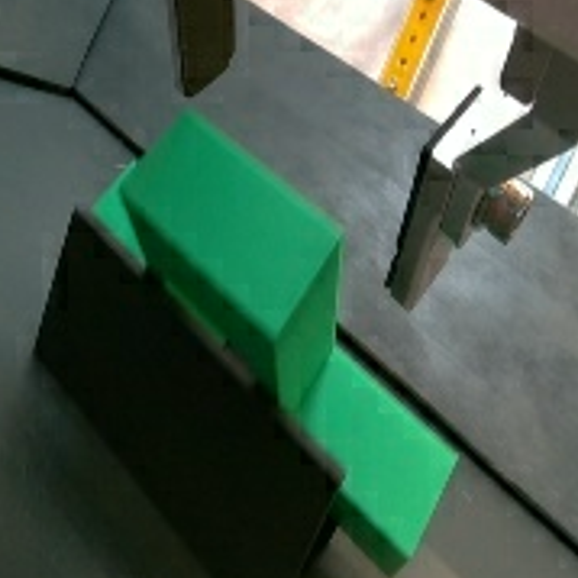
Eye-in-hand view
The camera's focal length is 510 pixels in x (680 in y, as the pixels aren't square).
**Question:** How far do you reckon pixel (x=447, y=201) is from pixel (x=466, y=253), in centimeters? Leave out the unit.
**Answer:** 33

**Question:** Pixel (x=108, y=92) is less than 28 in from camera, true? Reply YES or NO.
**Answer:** YES

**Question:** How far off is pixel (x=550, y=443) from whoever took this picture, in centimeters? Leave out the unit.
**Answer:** 35

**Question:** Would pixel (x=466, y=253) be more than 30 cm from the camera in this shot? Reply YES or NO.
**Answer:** YES

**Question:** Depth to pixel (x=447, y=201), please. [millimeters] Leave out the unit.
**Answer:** 106

